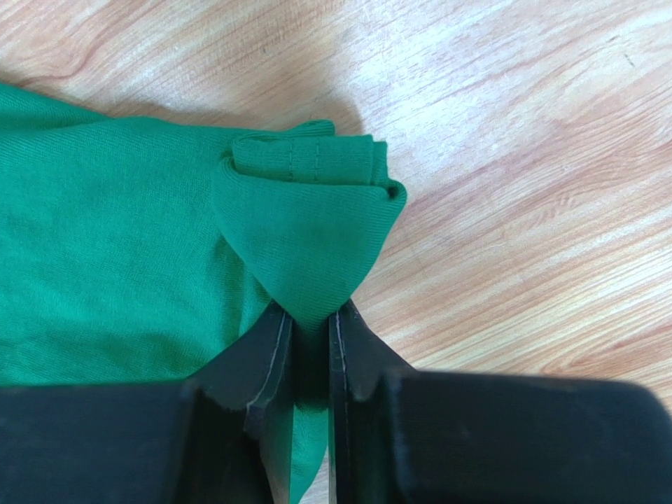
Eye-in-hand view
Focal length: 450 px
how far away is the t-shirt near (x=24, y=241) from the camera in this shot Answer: about 13.5 centimetres
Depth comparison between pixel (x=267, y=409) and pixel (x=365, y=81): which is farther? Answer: pixel (x=365, y=81)
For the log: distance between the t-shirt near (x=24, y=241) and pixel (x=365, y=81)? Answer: about 11.5 centimetres
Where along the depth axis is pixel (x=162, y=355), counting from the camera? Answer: about 16.0 centimetres
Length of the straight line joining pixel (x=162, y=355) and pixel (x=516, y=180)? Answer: about 13.5 centimetres
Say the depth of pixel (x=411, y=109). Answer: about 13.1 centimetres
